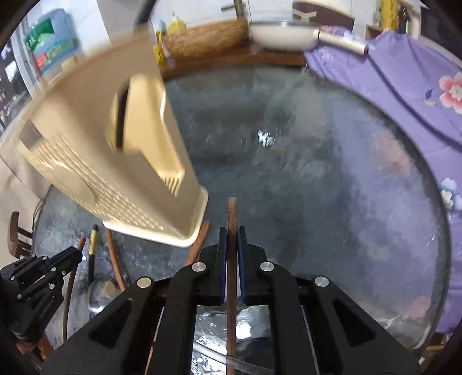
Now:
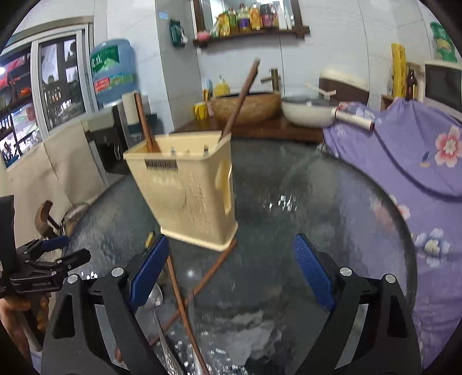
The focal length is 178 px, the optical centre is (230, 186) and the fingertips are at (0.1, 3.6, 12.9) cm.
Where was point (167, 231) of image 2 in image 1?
[110, 225]
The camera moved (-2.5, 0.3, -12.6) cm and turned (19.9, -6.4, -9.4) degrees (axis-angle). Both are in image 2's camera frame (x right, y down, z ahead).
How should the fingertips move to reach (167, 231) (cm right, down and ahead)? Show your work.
Same point in image 1: (110, 225)
Lens distortion: too large to triangulate
Depth ≈ 29.6 cm
Right of the camera ≈ -11.2 cm
Down from the camera ≈ 8.0 cm
From the fingertips = (right, down, depth) − fingertips = (-11.2, 8.0, 29.6) − (0.1, 3.6, 12.9) = (-11.3, 4.4, 16.7) cm
Between the fingers? no
